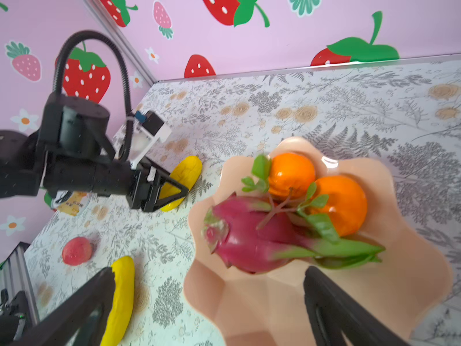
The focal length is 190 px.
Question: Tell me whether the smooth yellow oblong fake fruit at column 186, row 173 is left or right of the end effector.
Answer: Left, as far as I can tell.

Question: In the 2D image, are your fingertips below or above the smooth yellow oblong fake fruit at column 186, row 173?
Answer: The fingertips appear below the smooth yellow oblong fake fruit at column 186, row 173 in the 2D image.

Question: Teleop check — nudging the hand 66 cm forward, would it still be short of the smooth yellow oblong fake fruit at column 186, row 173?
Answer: No.

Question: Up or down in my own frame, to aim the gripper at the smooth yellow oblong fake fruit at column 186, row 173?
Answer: Move the gripper down.

